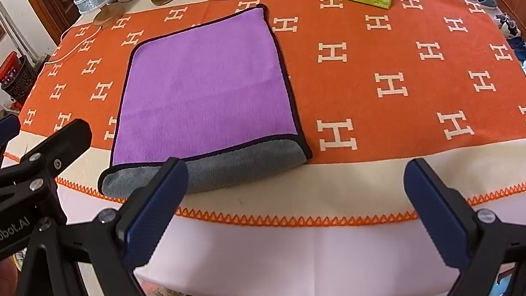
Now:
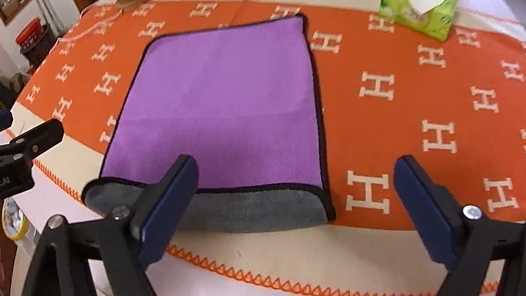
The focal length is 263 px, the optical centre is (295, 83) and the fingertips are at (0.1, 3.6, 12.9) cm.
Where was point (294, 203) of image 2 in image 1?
[277, 149]
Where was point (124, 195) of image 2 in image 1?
[136, 176]
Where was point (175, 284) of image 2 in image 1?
[190, 241]
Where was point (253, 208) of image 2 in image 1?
[245, 159]
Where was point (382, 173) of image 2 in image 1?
[346, 118]
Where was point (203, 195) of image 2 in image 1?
[203, 159]
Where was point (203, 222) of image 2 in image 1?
[206, 179]
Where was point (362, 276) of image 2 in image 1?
[345, 203]
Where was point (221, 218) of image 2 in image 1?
[221, 171]
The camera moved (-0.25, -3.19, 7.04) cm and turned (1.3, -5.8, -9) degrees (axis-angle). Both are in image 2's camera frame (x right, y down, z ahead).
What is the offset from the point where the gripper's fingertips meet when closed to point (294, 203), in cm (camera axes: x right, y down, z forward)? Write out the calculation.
Same point in image 1: (277, 149)
Lens distortion: too large to triangulate
Depth ≈ 23.3 cm
Right of the camera ≈ -0.2 cm
Down from the camera ≈ 11.4 cm
From the fingertips = (right, down, depth) − fingertips = (-0.2, 11.4, 23.3) − (0.1, 3.6, 12.9) = (-0.3, 7.8, 10.4) cm
Would closing now pinch that exact spot? no
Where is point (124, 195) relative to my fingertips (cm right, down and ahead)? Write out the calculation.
Same point in image 1: (136, 176)
Lens distortion: too large to triangulate
Depth ≈ 23.3 cm
Right of the camera ≈ -19.5 cm
Down from the camera ≈ 12.8 cm
From the fingertips = (right, down, depth) − fingertips = (-19.5, 12.8, 23.3) − (0.1, 3.6, 12.9) = (-19.6, 9.2, 10.4) cm
Would closing now pinch that exact spot? no
